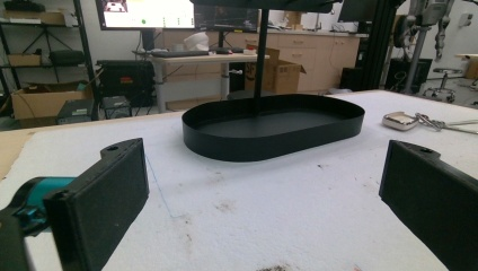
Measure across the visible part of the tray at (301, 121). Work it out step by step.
True span: about 25.3 cm
Edge pixels: (183, 136), (362, 118)
Apparent span = sqrt((362 - 183)^2 + (136 - 118)^2) = 180 px
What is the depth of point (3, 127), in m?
2.030
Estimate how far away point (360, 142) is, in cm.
34.3
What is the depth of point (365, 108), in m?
0.511
